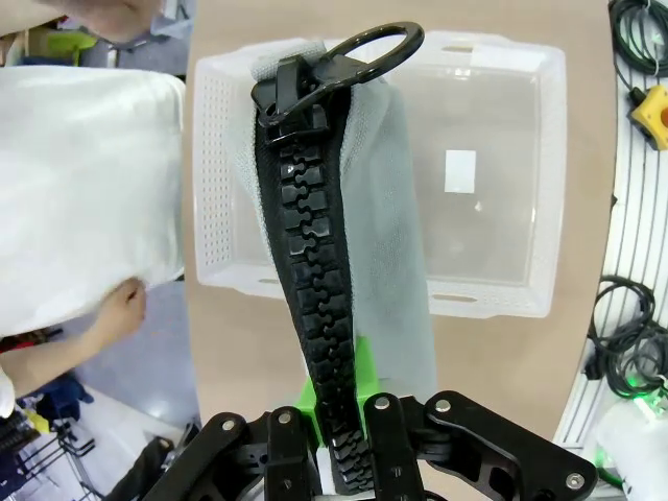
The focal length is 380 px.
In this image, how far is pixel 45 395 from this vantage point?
2060 millimetres

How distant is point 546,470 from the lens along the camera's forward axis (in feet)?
0.230

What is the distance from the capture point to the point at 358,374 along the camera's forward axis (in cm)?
12.4

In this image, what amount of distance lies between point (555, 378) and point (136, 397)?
231.0 cm

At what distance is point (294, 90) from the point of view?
0.106m

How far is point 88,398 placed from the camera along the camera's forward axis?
2196 millimetres

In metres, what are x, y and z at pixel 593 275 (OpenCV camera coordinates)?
(0.326, 0.024, 0.404)

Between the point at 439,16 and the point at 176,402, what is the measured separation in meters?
2.128

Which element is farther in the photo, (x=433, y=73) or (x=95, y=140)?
(x=95, y=140)

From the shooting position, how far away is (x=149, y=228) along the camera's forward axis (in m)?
0.565

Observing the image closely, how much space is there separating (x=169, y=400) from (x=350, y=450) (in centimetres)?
215.6

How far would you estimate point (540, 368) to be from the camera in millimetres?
447

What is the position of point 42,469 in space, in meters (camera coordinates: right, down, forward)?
(-3.117, 2.257, 2.657)

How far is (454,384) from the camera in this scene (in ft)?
1.591

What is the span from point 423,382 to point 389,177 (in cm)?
11.0

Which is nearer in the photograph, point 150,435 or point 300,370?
point 300,370

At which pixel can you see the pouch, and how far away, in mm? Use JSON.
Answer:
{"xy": [391, 240], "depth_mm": 165}

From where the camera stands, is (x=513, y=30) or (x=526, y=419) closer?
(x=513, y=30)

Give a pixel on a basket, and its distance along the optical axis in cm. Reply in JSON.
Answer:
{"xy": [214, 188], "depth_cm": 47.8}
